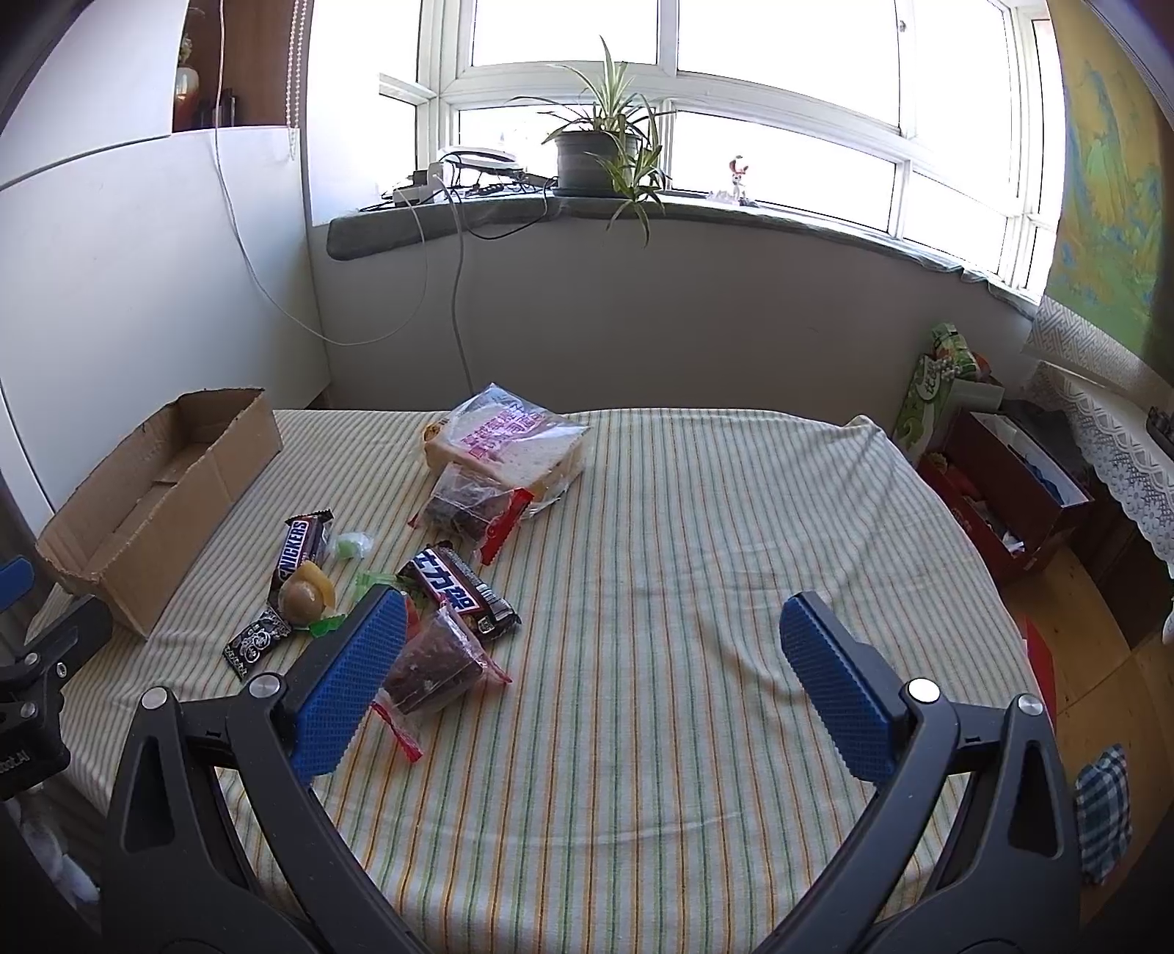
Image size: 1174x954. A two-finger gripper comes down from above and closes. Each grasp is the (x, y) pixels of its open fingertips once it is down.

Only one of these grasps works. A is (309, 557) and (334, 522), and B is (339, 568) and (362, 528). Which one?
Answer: B

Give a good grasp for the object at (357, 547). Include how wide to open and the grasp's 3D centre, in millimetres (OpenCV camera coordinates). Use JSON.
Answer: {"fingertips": [[343, 566], [368, 531]], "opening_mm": 36, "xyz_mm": [-160, 57, 277]}

